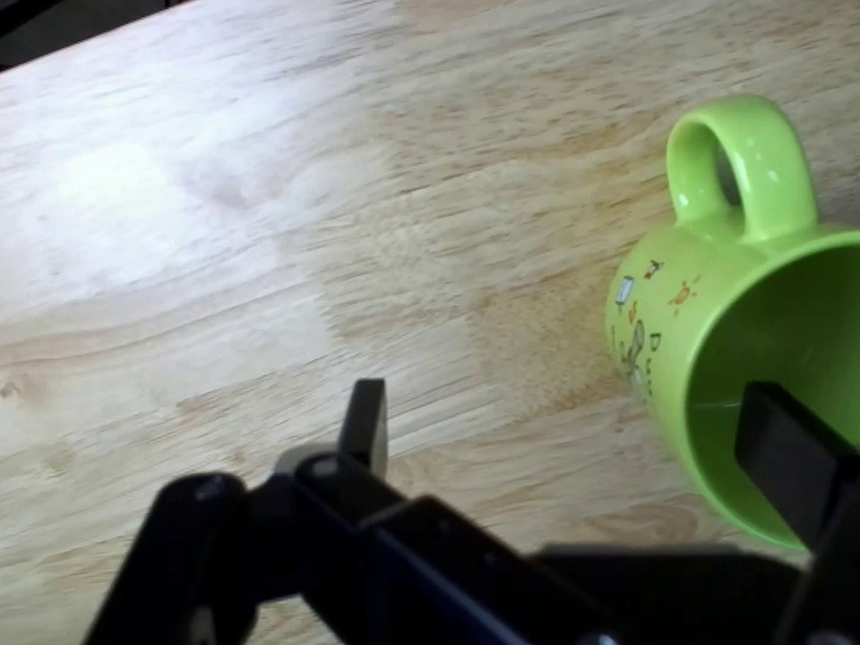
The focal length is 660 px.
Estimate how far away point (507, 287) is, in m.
0.256
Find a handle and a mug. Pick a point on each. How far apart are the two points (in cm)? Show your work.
Handle: at (740, 124), depth ≈ 16.8 cm
Mug: at (855, 314), depth ≈ 21.9 cm
Offset across the image ≈ 7.8 cm
Depth offset = 21.9 - 16.8 = 5.1 cm
Straight-line distance = √(offset across the image² + depth offset²) = √(7.8² + 5.1²) = 9.3 cm
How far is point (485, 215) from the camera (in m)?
0.249
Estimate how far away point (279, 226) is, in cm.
25.3
